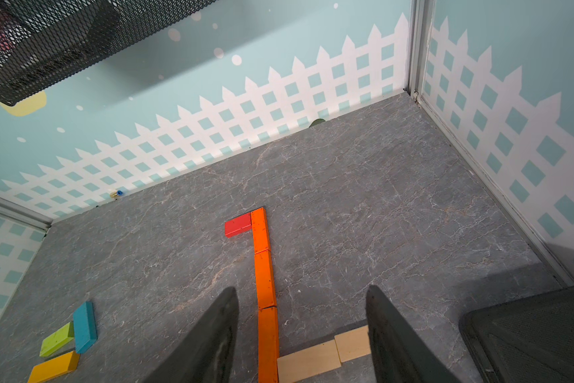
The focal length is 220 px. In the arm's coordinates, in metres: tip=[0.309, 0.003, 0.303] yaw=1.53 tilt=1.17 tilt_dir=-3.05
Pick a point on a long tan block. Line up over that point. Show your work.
Long tan block: pixel (353, 342)
Spot straight below the gripper: (361, 353)
Error right in the picture ≈ -0.010 m
Error up in the picture ≈ 0.012 m
Picture right, in the arm's axes = (cos(yaw), sin(yaw)) = (cos(1.53), sin(1.53)) = (0.041, 0.999)
Picture up, in the arm's axes = (-sin(yaw), cos(yaw)) = (-0.999, 0.041)
Move = error right · picture right + error up · picture up = -0.010 · (0.041, 0.999) + 0.012 · (-0.999, 0.041) = (-0.012, -0.009) m
Goal = tip + move = (0.309, 0.003) + (-0.012, -0.009) = (0.297, -0.006) m
Distance to move = √((-0.012)² + (-0.009)²) = 0.015 m
Lined up already (within 0.02 m)? 0.015 < 0.02, so yes
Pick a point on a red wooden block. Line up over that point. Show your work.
Red wooden block: pixel (237, 225)
Spot straight below the gripper: (361, 353)
Error right in the picture ≈ -0.228 m
Error up in the picture ≈ 0.207 m
Picture right, in the arm's axes = (cos(yaw), sin(yaw)) = (cos(1.53), sin(1.53)) = (0.041, 0.999)
Picture up, in the arm's axes = (-sin(yaw), cos(yaw)) = (-0.999, 0.041)
Move = error right · picture right + error up · picture up = -0.228 · (0.041, 0.999) + 0.207 · (-0.999, 0.041) = (-0.216, -0.219) m
Goal = tip + move = (0.309, 0.003) + (-0.216, -0.219) = (0.093, -0.216) m
Distance to move = √((-0.216)² + (-0.219)²) = 0.308 m
Lined up already (within 0.02 m)? 0.308 ≥ 0.02, so no
